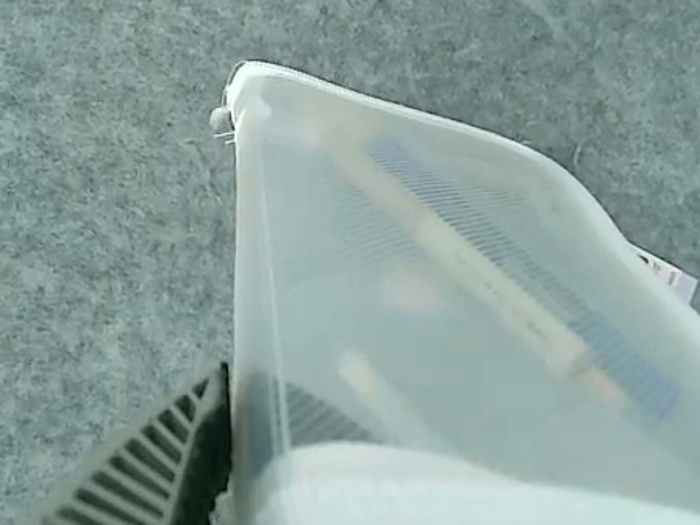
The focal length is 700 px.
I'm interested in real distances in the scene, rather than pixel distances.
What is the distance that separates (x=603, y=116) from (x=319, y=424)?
222 millimetres

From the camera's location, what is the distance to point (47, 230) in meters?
0.241

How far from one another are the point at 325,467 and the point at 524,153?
0.681 ft

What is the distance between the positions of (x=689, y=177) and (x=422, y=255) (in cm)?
11.9

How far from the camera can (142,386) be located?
24.1 cm

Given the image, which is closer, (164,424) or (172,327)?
(164,424)

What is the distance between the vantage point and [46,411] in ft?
0.770

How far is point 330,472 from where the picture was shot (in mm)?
96

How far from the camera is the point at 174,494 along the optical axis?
3.70 inches

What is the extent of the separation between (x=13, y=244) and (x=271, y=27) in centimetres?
12.1

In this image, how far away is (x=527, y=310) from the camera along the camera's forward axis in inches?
10.10

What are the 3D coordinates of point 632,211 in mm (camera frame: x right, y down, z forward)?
(109, -19, 285)

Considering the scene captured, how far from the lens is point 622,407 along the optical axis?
0.800ft

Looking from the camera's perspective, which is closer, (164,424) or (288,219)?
(164,424)

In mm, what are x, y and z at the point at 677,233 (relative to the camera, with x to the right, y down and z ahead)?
(128, -11, 286)

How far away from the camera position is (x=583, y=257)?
0.916ft

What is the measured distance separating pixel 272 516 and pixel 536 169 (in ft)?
0.714

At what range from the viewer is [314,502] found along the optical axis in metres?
0.091

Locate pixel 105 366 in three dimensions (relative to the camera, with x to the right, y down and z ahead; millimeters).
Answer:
(-85, 36, 240)

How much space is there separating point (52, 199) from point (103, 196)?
0.057 ft

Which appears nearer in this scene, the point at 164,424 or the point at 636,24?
the point at 164,424
